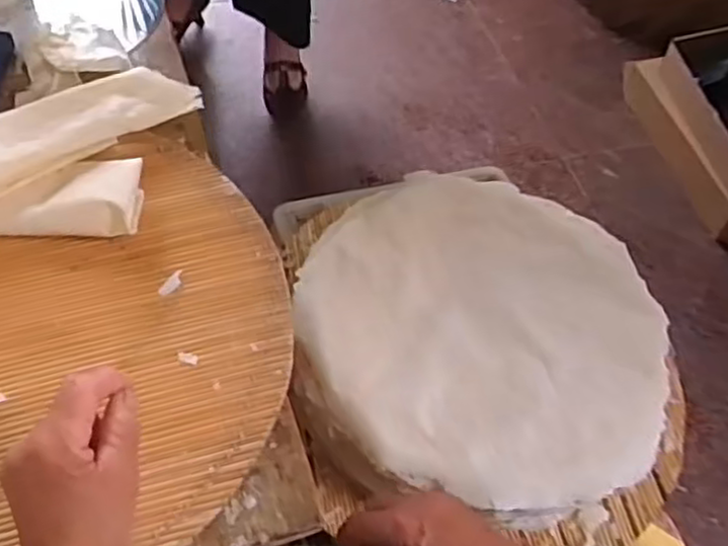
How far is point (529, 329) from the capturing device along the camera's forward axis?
27.93 inches

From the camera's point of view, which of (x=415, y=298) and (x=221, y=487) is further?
(x=415, y=298)

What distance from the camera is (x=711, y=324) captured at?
124.0cm

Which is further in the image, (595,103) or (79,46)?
(595,103)

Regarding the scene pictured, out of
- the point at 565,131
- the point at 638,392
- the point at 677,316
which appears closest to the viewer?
the point at 638,392

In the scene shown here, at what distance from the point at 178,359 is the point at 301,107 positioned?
2.767 feet

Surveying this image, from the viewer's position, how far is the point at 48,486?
1.169 ft

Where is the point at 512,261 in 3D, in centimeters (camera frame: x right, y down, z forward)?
(14.9, -1.1, 75.3)

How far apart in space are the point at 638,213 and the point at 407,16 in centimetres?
61.7

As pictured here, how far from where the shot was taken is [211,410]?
1.621ft

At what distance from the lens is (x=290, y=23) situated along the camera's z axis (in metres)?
1.213

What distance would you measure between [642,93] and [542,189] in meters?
0.292

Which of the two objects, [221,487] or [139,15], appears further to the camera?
[139,15]

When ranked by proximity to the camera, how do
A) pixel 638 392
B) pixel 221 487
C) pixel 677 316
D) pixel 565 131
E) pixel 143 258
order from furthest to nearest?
pixel 565 131
pixel 677 316
pixel 638 392
pixel 143 258
pixel 221 487

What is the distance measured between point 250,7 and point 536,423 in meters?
0.906

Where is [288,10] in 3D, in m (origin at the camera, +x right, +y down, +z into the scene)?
(-0.130, -0.443, 1.212)

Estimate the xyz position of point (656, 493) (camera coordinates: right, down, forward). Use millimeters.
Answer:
(277, 211, 719)

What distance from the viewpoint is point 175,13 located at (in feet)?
4.444

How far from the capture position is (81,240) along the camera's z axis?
0.554 meters

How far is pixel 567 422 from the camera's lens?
649mm

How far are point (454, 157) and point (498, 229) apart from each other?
1.977 ft

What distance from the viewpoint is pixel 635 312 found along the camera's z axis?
0.735 meters

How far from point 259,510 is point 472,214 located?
41.3cm
